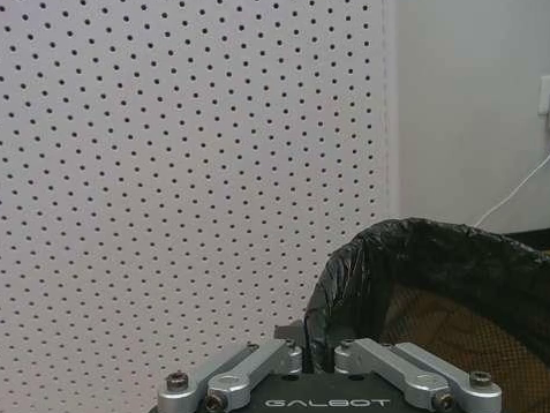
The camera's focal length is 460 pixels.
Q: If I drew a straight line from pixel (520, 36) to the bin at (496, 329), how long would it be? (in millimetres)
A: Approximately 942mm.
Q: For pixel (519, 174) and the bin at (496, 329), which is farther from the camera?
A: The farther one is pixel (519, 174).
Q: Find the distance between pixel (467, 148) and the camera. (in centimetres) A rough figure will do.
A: Roughly 105cm from the viewpoint.
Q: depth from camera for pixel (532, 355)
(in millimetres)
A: Approximately 255mm.
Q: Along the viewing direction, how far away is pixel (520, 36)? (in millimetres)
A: 990mm.
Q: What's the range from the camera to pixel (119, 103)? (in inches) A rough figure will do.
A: About 17in from the camera.
